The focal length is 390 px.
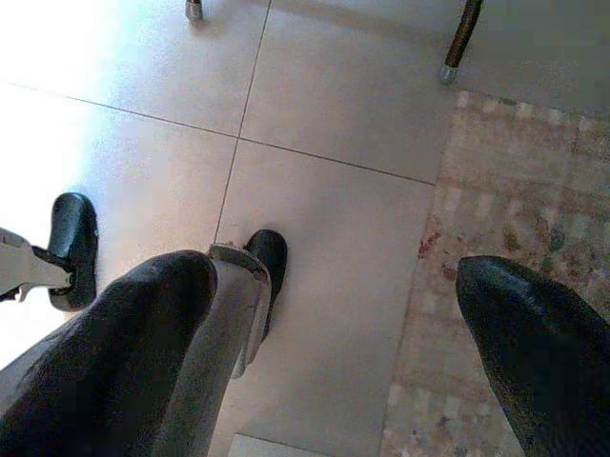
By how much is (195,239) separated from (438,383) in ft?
1.53

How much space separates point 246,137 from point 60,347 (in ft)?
1.87

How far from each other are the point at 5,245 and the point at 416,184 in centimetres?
55.1

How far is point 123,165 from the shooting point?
60.9 cm

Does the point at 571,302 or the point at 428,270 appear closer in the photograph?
the point at 571,302

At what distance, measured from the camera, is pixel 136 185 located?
611 millimetres

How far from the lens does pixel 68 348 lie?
60mm

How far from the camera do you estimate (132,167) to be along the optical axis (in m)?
0.61

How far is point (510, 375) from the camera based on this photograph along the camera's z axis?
78 mm

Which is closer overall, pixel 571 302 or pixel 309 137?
pixel 571 302

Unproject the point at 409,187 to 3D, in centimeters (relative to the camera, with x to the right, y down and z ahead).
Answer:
(16.9, -6.3, 61.4)

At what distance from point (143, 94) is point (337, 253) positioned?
1.310ft

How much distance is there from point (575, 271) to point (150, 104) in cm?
73.7

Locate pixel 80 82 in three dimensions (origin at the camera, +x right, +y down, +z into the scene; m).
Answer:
(-0.354, -0.229, 0.601)

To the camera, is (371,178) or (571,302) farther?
(371,178)

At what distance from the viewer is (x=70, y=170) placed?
60.9cm

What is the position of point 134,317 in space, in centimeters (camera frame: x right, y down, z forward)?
(-3.0, 1.6, 6.7)

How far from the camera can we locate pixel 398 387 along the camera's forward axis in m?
0.64

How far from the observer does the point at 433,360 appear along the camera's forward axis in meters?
0.63

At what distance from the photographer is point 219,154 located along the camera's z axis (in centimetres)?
60.8

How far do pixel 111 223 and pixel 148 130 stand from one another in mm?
160
